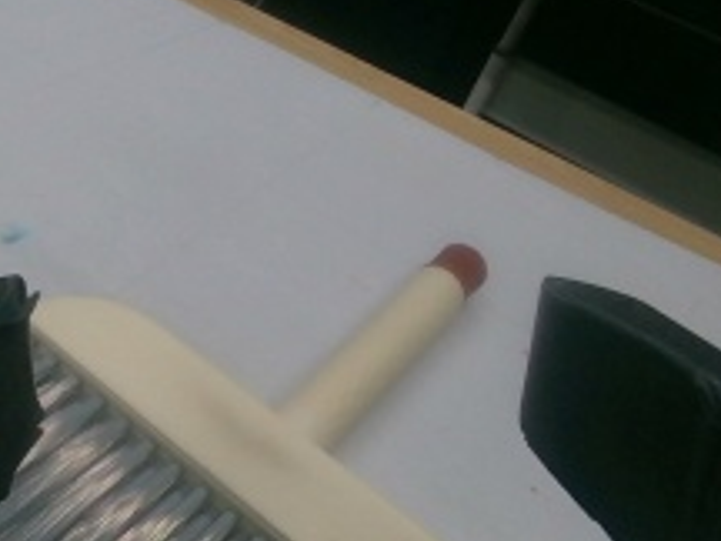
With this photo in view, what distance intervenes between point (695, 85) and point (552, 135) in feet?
0.93

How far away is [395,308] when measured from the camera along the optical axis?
11.51 inches

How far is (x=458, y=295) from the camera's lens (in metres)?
0.32

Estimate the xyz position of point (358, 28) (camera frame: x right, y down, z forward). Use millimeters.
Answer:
(-12, -606, 1875)

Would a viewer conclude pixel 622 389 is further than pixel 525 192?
No

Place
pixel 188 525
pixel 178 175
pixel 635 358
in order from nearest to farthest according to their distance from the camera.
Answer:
pixel 635 358, pixel 188 525, pixel 178 175

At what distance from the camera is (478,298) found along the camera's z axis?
0.33 meters

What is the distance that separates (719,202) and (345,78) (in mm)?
1384

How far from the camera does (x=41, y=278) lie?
23.9cm

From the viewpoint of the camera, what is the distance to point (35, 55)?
35.8cm

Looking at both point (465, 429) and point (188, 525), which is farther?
point (465, 429)

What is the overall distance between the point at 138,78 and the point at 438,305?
8.00 inches

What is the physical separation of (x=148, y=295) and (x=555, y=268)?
8.17 inches

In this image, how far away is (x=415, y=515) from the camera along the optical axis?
0.734 feet

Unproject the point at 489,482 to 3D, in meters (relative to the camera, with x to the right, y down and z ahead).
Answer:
(0.041, 0.070, 0.246)

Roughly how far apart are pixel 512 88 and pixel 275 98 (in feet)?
4.62

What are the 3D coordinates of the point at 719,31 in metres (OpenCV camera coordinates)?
(0.662, -0.449, 1.535)

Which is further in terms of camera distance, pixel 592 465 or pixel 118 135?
pixel 118 135

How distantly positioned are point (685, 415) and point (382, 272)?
241 mm

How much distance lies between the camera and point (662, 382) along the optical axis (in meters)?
0.08

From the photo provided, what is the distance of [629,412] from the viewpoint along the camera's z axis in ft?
0.28

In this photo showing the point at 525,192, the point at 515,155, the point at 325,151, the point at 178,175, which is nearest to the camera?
the point at 178,175

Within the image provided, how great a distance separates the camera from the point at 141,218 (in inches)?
11.24
